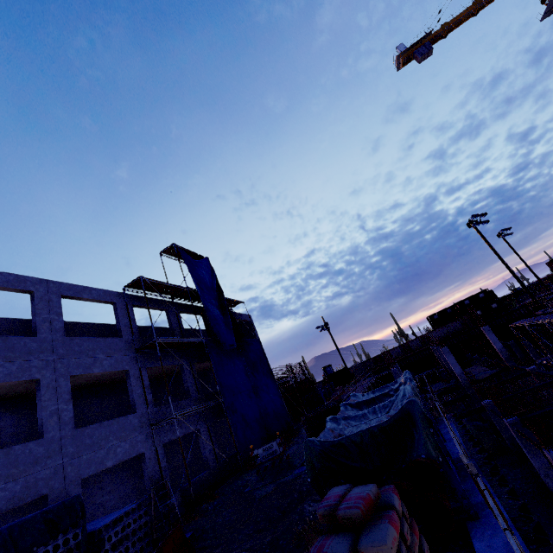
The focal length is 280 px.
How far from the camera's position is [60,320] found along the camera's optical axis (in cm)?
1281

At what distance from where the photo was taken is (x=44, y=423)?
10.4 meters

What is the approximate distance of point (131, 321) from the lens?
1627 cm

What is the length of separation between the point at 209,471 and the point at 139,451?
4.77 metres

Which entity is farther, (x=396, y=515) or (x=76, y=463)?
(x=76, y=463)

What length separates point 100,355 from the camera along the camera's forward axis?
1359 centimetres

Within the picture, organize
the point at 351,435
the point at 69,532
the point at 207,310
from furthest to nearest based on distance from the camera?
the point at 207,310 → the point at 69,532 → the point at 351,435

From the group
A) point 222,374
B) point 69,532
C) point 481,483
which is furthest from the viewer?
point 222,374

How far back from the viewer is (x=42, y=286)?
12.9 metres

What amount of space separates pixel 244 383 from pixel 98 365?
31.7 ft

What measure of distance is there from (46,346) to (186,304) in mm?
10324

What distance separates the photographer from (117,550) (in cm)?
686

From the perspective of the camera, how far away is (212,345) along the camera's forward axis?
61.8 ft

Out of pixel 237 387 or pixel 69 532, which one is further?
pixel 237 387

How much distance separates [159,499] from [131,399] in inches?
182

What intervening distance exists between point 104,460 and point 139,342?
19.6ft

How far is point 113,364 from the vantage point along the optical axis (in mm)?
13945

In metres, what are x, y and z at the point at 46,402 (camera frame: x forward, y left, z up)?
(10.74, 8.95, -4.88)

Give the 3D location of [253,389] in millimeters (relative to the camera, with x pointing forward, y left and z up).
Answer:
(20500, 1698, -8360)

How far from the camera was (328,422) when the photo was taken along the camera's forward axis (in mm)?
6969

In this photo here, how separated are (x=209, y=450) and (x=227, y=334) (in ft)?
23.8

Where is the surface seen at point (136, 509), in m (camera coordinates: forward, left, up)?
(7.83, 3.95, -6.59)

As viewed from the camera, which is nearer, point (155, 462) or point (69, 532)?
point (69, 532)
